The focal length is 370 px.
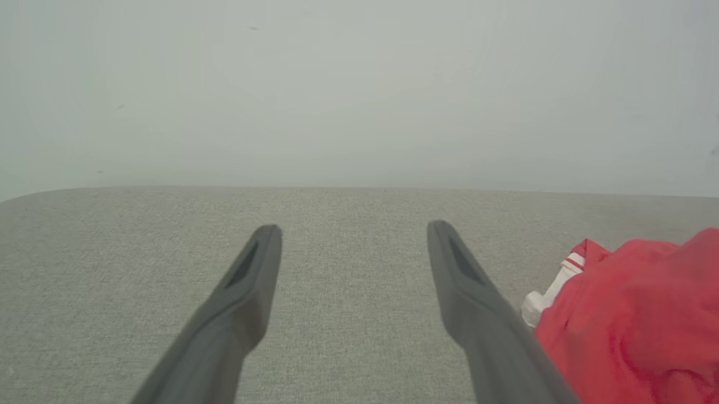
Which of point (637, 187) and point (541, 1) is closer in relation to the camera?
point (541, 1)

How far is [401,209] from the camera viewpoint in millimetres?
412

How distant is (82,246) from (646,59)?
2.621ft

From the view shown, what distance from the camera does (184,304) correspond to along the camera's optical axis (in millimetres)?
273

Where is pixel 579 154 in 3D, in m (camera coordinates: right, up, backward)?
(0.394, 0.085, -0.651)

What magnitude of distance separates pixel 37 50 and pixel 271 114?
1.091 feet

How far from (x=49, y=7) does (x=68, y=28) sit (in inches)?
1.25

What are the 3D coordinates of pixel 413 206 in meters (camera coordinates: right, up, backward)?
(0.061, -0.004, -0.420)

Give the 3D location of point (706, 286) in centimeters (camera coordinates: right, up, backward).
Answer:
(17.9, -4.4, -17.9)

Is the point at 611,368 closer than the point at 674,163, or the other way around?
the point at 611,368

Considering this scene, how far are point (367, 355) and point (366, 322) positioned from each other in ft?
0.089

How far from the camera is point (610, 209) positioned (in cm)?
43.6

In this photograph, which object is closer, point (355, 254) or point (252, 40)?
point (355, 254)

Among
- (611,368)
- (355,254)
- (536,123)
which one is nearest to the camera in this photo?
(611,368)

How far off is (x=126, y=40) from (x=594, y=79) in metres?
0.710

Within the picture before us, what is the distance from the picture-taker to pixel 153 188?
453 millimetres

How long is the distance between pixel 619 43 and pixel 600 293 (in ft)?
1.694

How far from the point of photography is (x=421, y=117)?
59.8 cm

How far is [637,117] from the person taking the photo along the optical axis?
621 mm

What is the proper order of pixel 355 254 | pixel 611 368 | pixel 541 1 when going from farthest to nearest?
pixel 541 1
pixel 355 254
pixel 611 368

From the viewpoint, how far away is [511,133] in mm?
621

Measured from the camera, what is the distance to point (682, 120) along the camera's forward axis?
0.628 meters

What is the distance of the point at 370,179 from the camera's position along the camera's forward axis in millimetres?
645
